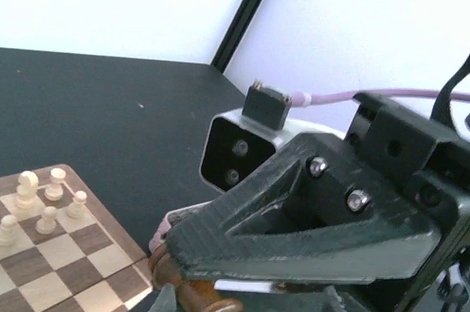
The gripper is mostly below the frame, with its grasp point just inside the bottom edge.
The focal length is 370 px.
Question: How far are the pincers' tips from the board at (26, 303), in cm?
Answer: The board at (26, 303) is 26 cm away.

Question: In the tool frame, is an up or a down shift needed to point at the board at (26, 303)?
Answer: Move down.

